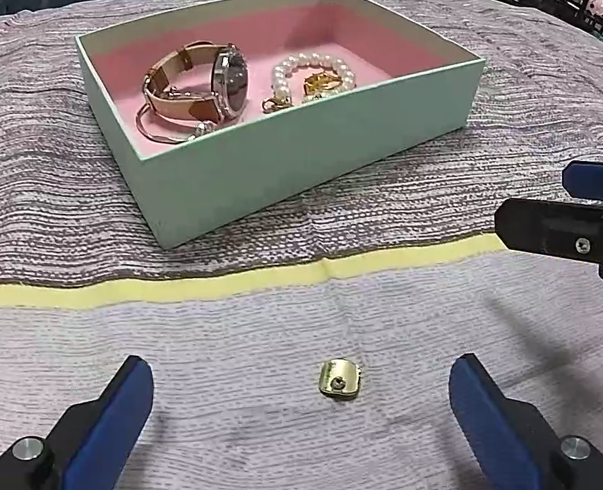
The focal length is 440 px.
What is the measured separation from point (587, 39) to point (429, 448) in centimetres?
60.9

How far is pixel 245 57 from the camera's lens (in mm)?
292

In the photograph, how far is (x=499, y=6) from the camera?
46.9 centimetres

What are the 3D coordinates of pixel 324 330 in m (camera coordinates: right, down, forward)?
(0.008, 0.031, 0.156)

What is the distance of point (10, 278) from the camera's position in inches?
5.84

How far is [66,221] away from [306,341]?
120mm

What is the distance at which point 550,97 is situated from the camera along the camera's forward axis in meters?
0.300

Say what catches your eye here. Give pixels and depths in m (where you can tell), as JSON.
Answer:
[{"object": "pearl bracelet", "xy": [310, 71]}, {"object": "small gold earring", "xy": [341, 378], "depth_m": 0.141}, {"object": "mint box", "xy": [301, 152], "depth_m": 0.185}, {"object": "brown-strap watch", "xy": [202, 85]}]

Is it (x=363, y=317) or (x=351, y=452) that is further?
(x=363, y=317)

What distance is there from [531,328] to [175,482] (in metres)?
0.142

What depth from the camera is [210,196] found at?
0.559 feet

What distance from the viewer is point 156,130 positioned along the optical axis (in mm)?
232

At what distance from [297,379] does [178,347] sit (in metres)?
0.043

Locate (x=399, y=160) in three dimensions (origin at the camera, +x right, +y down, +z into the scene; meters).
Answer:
(0.053, -0.046, 0.228)

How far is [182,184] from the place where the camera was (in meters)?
0.158

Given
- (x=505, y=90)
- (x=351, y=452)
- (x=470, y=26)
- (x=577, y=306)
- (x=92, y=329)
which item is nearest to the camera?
(x=351, y=452)

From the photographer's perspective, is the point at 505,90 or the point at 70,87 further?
the point at 505,90

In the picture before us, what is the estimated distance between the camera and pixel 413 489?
11.1cm
